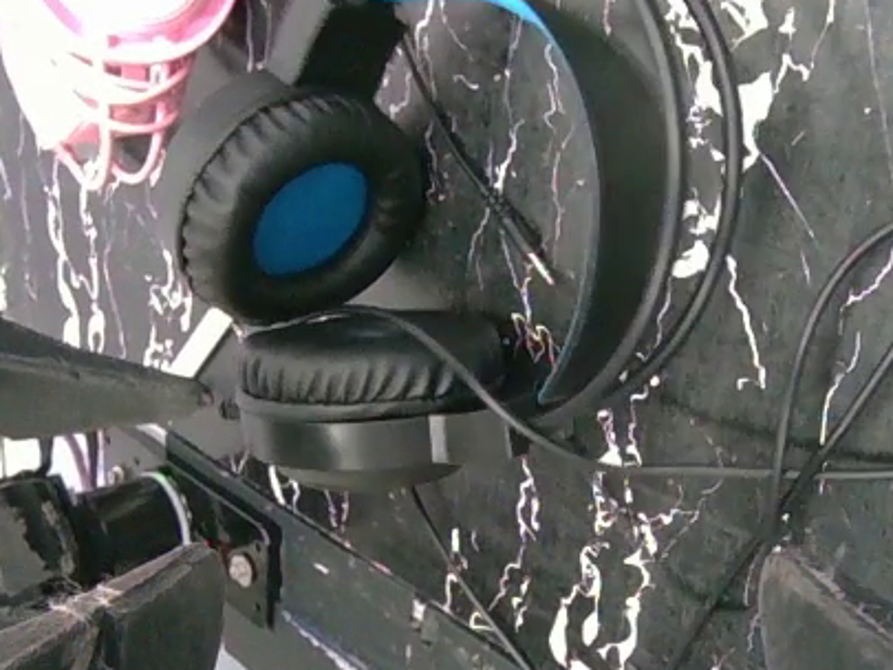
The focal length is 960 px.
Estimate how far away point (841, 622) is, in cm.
11.1
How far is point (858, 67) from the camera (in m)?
0.271
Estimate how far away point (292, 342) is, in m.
0.342
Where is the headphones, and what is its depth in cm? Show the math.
Pixel: (309, 223)
Endpoints: (162, 233), (675, 233)
Apparent size = 675 - 162 = 513 px
Actual size ≈ 18.2 cm
Depth = focal length · actual size / apparent size = 960 · 18.2 / 513 = 34.1 cm
